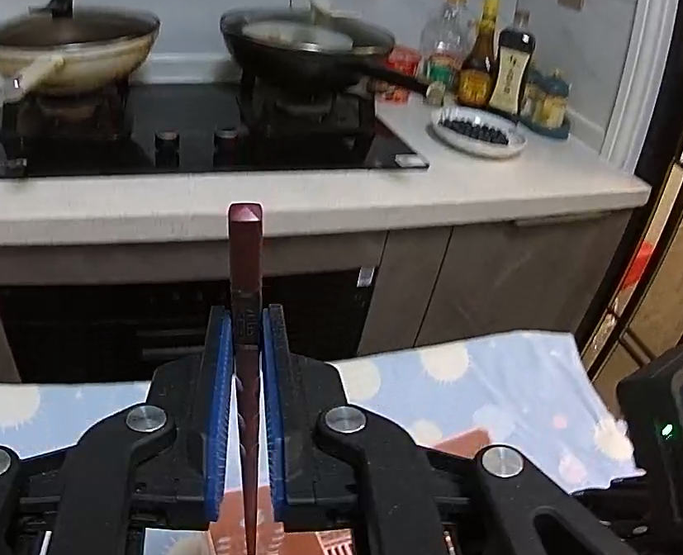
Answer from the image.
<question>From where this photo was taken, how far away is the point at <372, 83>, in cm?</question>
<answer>Around 107.7 cm.</answer>
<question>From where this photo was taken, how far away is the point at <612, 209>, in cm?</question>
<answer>Around 94.9 cm.</answer>
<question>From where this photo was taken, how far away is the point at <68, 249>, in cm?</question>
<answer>Around 59.6 cm.</answer>
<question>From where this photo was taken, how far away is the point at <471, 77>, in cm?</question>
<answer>Around 108.1 cm.</answer>
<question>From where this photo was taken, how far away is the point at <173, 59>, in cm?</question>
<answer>Around 100.1 cm.</answer>
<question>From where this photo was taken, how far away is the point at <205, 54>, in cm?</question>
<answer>Around 102.7 cm.</answer>
